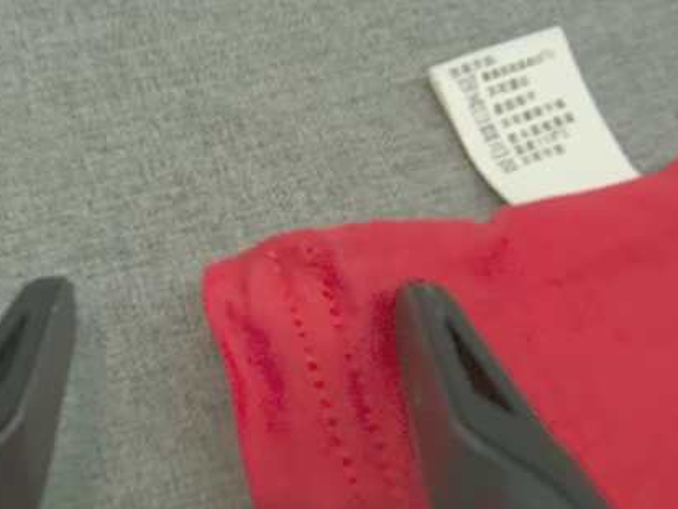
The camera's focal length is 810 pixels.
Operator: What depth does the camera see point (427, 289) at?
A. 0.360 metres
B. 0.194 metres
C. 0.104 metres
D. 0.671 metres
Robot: C
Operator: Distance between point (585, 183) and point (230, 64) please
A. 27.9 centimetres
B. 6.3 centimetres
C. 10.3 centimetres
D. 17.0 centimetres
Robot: B
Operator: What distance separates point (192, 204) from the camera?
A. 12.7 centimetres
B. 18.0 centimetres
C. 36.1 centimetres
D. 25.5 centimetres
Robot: A
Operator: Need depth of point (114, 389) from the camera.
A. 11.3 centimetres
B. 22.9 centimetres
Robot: A
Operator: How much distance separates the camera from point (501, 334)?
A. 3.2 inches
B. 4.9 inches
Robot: B
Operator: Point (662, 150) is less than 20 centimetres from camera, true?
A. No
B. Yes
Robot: B
